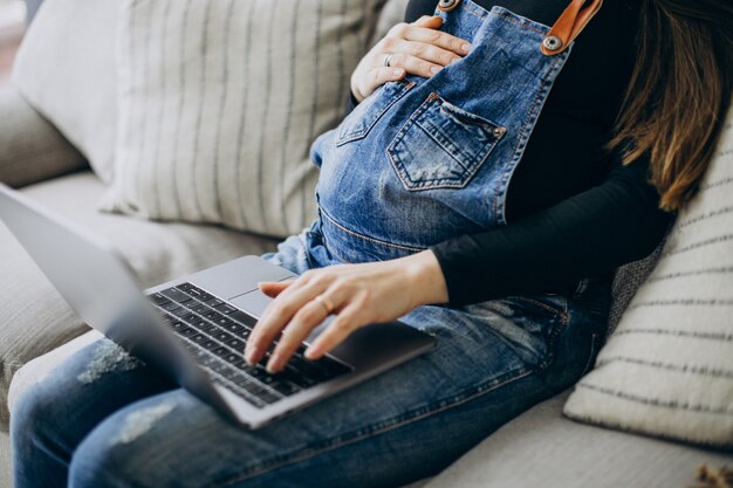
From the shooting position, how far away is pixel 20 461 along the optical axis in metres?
0.91

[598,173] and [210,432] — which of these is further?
[598,173]

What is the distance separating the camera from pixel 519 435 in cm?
88

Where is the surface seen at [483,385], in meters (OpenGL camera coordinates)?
(0.13, -0.16, -0.89)

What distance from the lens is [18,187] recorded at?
69.6 inches

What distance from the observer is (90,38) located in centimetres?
173

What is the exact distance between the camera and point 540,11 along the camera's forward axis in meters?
0.97

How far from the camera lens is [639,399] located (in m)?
0.85

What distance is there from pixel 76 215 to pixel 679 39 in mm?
1169

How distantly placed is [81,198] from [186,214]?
311 millimetres

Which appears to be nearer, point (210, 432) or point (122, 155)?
point (210, 432)

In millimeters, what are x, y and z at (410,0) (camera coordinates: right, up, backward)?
(68, 375, -1193)

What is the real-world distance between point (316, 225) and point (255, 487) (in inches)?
18.9

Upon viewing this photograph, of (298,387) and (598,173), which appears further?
(598,173)

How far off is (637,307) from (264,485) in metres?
0.48

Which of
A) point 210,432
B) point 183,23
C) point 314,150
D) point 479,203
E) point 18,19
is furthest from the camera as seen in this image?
point 18,19

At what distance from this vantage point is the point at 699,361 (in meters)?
0.82

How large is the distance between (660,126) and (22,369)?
0.93 meters

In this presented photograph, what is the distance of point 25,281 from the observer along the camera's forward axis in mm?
1326

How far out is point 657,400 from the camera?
84 centimetres

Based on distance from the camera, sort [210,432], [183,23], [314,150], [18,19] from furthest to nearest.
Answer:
[18,19], [183,23], [314,150], [210,432]

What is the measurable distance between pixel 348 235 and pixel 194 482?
40cm

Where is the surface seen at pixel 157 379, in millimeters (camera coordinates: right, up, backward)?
(-249, -162, -924)
